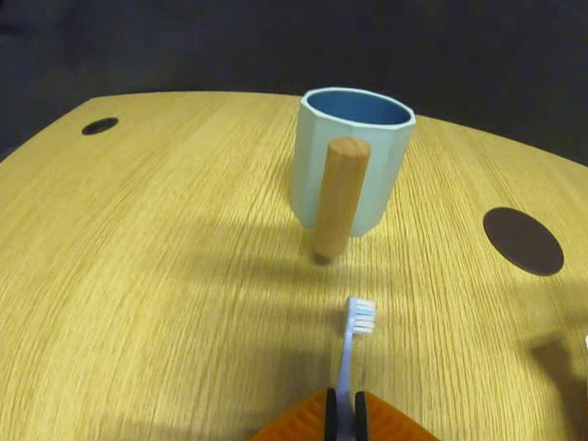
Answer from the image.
farthest of point (182,181) and point (140,344) - point (182,181)
point (166,268) camera range - 225 mm
more distant of point (420,64) / point (245,390) - point (420,64)
